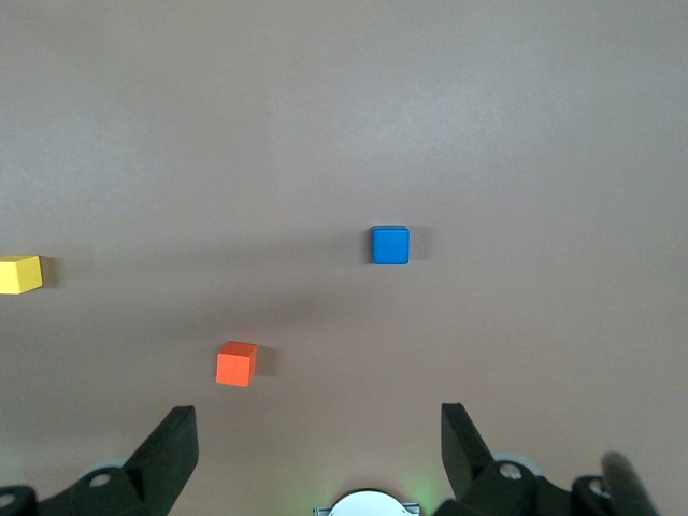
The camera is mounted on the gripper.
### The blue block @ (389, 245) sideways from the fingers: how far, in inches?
3.0 inches right

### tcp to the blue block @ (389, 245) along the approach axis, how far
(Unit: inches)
16.8 inches

